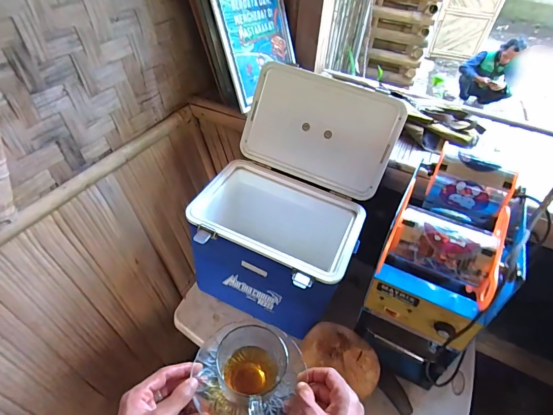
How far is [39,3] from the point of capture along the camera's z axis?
0.629 m

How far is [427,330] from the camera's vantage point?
667 mm

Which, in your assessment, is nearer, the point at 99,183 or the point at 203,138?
the point at 99,183

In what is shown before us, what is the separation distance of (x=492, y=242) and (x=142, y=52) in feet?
2.841

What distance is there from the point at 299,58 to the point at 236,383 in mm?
1084

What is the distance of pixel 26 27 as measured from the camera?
61.9 cm

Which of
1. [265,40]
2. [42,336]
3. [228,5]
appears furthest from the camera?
[265,40]

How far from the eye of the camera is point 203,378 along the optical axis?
42.0cm

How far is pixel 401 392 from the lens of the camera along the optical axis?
0.773m

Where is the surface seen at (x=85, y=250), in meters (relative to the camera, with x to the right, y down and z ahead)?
(-0.458, 0.103, 0.809)

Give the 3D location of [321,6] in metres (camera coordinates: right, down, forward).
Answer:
(0.145, -0.642, 1.076)

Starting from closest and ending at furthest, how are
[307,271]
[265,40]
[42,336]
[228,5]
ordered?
[307,271], [42,336], [228,5], [265,40]

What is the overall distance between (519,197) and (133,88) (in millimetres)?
903

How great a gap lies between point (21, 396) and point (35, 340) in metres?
0.122

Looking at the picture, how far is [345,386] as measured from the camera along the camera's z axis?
391 mm

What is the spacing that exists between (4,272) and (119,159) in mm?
336

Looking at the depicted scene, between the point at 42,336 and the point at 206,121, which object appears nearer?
the point at 42,336

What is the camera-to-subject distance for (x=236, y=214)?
3.054 ft

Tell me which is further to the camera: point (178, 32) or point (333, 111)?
point (178, 32)

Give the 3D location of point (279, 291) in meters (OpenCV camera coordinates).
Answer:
(0.006, 0.193, 0.774)

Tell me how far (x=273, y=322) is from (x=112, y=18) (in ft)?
2.613

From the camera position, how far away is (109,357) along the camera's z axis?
3.002ft

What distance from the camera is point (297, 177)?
0.879 metres
